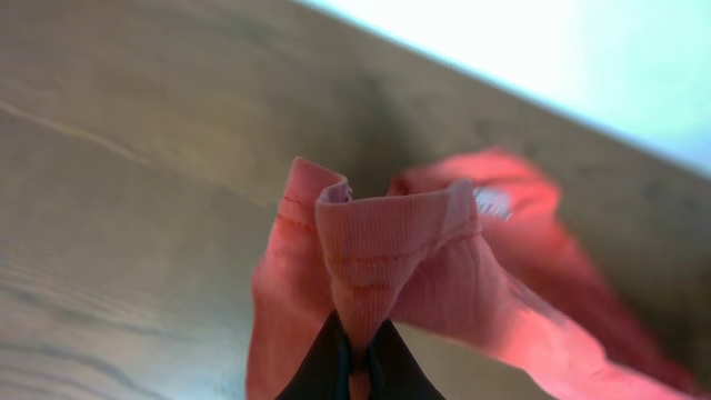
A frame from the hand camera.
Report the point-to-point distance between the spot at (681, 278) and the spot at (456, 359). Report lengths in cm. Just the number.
43.4
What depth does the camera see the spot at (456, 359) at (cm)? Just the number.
48.1
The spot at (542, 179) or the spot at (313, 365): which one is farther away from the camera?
spot at (542, 179)
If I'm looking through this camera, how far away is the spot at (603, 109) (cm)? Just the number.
60.4
